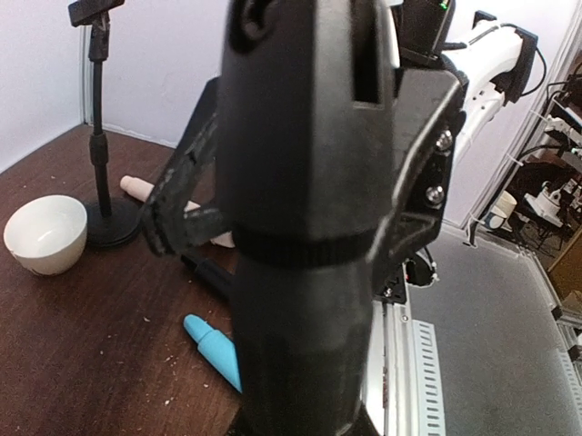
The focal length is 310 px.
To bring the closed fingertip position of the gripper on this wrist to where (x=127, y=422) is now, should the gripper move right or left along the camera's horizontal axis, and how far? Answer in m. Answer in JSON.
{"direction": "left", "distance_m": 0.164}

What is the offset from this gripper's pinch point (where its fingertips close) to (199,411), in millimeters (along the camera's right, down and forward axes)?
(-99, 128, 161)

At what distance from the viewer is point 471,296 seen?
49.4 cm

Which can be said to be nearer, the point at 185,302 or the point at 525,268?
the point at 185,302

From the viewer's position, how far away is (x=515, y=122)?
0.52m

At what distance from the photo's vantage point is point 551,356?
1.358 ft

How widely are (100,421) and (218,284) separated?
20.8cm

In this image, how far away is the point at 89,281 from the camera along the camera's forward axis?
12.68 inches

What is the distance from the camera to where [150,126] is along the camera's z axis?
26.27 inches

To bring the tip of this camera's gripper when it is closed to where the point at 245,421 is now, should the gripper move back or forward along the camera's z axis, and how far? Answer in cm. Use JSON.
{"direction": "back", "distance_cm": 2.9}

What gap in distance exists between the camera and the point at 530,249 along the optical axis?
729 millimetres

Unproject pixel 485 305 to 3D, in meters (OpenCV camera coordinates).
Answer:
(0.344, 0.145, 0.483)

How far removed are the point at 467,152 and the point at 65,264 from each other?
2.419 ft

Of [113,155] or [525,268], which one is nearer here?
[113,155]

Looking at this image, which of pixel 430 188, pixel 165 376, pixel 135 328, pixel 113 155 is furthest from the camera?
pixel 113 155

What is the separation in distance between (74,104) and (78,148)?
17.5 centimetres

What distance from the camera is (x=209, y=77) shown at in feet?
1.92

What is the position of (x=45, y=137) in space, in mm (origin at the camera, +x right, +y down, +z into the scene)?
(-590, -208, 522)

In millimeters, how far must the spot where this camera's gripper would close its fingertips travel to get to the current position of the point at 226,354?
218

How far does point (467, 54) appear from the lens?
0.797ft

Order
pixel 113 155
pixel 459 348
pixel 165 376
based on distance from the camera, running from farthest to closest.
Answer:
1. pixel 113 155
2. pixel 459 348
3. pixel 165 376

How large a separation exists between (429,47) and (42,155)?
0.70 meters

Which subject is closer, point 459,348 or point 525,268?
point 459,348

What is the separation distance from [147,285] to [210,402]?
167mm

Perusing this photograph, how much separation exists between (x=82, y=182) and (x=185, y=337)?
0.36 metres

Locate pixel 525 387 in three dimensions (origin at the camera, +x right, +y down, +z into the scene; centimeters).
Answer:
(36.2, 25.7, 35.2)

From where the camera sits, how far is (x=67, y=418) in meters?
0.20
